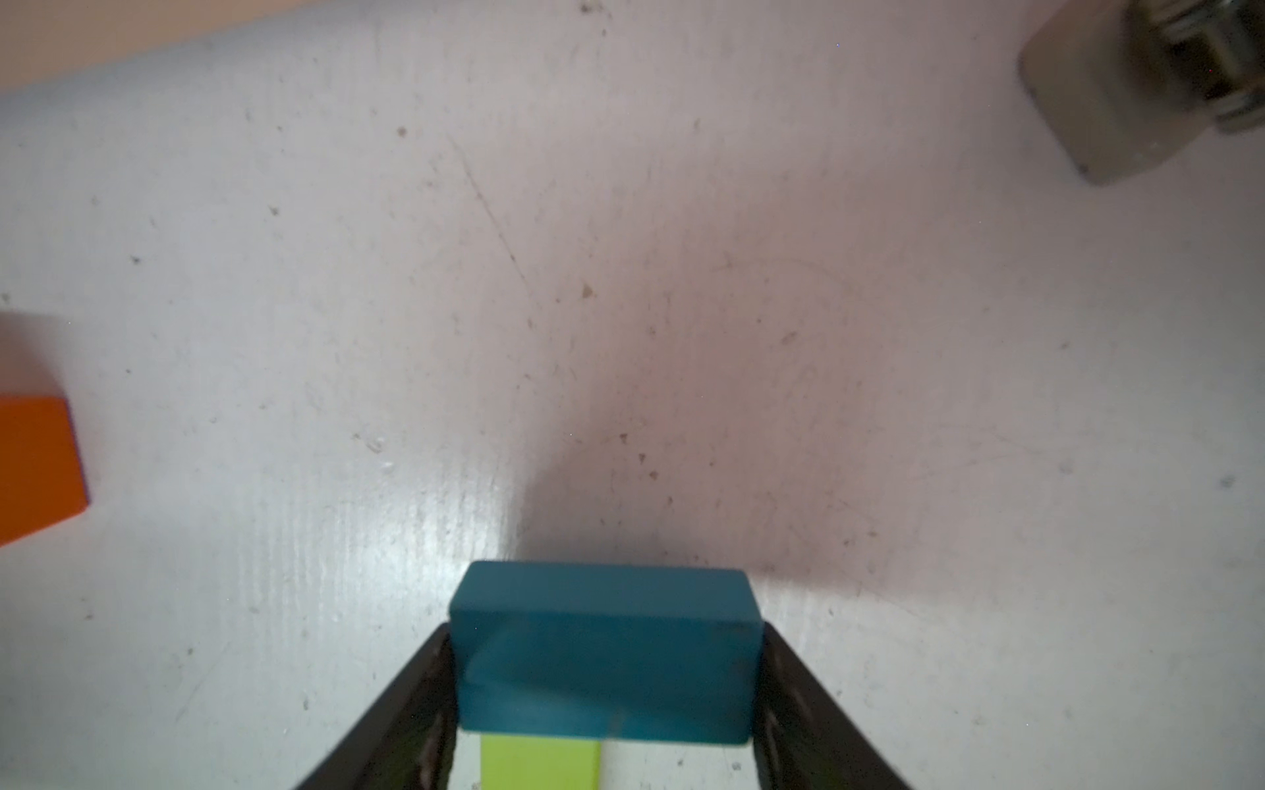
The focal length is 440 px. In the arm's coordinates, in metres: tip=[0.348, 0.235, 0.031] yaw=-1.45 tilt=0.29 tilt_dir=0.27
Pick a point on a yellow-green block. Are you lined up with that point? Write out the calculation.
Yellow-green block: at (520, 763)
Going straight down, the gripper lands at: (616, 646)
Error right in the image ≈ -0.024 m
Error up in the image ≈ -0.037 m
Image right, in the arm's axes = (cos(yaw), sin(yaw)) = (cos(-1.45), sin(-1.45)) = (0.121, -0.993)
Image up, in the arm's axes = (-sin(yaw), cos(yaw)) = (0.993, 0.121)
Move = error right × image right + error up × image up = -0.024 × (0.121, -0.993) + (-0.037) × (0.993, 0.121) = (-0.040, 0.019) m
Target = tip + move = (0.348, 0.235) + (-0.040, 0.019) = (0.308, 0.254) m
Length of the move = √((-0.040)² + 0.019²) = 0.044 m
Lined up (within 0.02 m)? 0.044 ≥ 0.02, so no
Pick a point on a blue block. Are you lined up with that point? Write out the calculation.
Blue block: at (595, 651)
Going straight down, the gripper lands at: (616, 646)
Error right in the image ≈ -0.003 m
Error up in the image ≈ 0.007 m
Image right, in the arm's axes = (cos(yaw), sin(yaw)) = (cos(-1.45), sin(-1.45)) = (0.121, -0.993)
Image up, in the arm's axes = (-sin(yaw), cos(yaw)) = (0.993, 0.121)
Move = error right × image right + error up × image up = -0.003 × (0.121, -0.993) + 0.007 × (0.993, 0.121) = (0.007, 0.004) m
Target = tip + move = (0.348, 0.235) + (0.007, 0.004) = (0.355, 0.239) m
Length of the move = √(0.007² + 0.004²) = 0.008 m
Lined up (within 0.02 m)? 0.008 < 0.02, so yes
